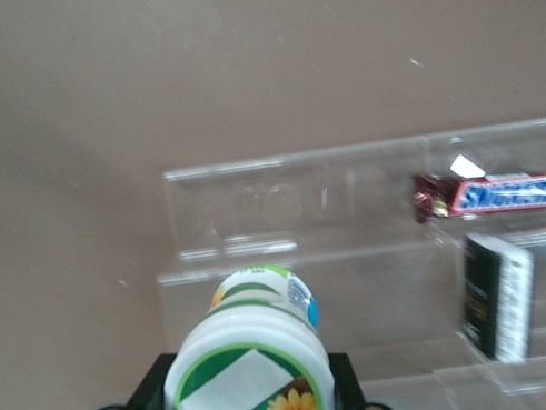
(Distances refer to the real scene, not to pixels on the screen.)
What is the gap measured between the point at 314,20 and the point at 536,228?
0.28 meters

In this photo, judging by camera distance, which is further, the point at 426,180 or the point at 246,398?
the point at 426,180

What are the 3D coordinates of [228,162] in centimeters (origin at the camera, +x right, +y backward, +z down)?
(-4.2, -40.8, -4.0)

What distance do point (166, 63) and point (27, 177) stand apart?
0.572 feet

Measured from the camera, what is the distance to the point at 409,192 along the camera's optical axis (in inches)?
15.87

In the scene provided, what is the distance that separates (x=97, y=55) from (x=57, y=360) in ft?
1.00

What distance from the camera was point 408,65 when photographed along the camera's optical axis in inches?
15.48

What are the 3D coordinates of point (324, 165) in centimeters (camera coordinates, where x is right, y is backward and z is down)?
(4.8, -40.4, -3.7)

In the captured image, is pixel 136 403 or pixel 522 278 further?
pixel 522 278

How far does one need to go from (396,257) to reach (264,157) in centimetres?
15.9

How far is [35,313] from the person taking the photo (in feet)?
1.41

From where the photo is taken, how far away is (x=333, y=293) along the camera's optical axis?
0.41m

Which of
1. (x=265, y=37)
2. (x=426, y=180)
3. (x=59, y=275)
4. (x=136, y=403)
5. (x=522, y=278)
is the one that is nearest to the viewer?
(x=136, y=403)

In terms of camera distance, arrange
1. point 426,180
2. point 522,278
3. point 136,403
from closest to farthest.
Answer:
point 136,403, point 522,278, point 426,180

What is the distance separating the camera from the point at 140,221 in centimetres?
41.7

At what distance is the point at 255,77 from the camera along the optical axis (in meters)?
0.40

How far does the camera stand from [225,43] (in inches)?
15.70

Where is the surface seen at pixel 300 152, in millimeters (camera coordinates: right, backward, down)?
(26, -404, -49)

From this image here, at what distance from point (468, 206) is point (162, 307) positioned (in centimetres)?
30.0

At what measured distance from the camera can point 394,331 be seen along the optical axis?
415 mm

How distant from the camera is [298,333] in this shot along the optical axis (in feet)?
0.41

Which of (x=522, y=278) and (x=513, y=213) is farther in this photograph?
(x=513, y=213)

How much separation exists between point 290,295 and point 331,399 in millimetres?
58
